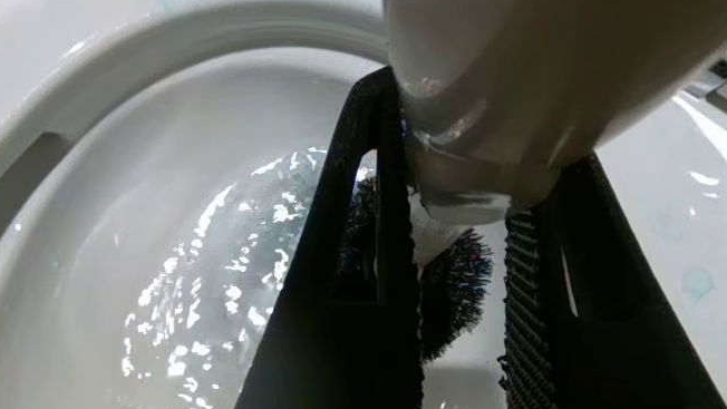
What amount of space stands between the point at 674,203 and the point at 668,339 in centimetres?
26.9

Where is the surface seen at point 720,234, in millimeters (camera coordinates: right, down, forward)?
(161, 13, 324)

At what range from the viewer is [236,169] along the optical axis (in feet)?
1.497

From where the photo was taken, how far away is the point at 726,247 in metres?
0.324

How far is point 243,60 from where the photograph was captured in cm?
38.8

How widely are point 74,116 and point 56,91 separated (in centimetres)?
2.9

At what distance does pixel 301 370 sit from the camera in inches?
3.06

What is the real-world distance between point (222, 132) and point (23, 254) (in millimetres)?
125

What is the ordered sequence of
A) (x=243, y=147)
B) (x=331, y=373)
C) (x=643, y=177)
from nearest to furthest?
1. (x=331, y=373)
2. (x=643, y=177)
3. (x=243, y=147)

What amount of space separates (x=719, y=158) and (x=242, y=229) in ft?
0.947

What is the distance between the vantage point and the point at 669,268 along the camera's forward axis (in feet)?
1.060

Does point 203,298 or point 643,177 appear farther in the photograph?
point 203,298

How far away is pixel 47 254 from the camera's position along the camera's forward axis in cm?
40.3

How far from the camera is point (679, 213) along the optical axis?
12.80 inches

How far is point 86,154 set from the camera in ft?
1.282

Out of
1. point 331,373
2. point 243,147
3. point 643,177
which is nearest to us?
point 331,373

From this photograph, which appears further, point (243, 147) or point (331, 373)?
point (243, 147)

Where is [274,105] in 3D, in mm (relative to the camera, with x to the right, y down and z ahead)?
(-52, -60, 426)

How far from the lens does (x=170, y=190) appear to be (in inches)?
17.40

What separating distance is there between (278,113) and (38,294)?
167 mm

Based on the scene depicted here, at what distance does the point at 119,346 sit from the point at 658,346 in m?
0.413

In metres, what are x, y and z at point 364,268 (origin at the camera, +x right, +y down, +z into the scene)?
(0.000, 0.008, 0.093)

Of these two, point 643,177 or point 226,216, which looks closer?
point 643,177
